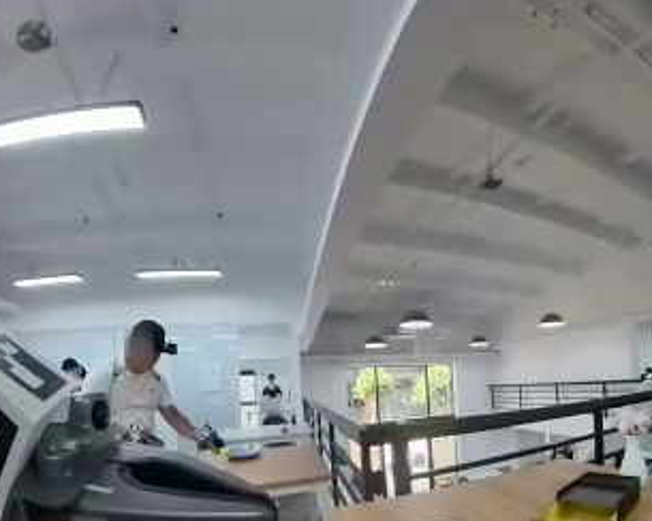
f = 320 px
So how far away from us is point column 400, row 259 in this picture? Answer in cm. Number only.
624

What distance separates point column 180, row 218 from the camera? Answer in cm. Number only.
526

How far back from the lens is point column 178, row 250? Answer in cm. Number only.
622

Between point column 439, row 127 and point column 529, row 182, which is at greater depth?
point column 529, row 182

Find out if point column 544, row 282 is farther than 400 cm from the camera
Yep.

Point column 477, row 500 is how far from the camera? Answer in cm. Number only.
82

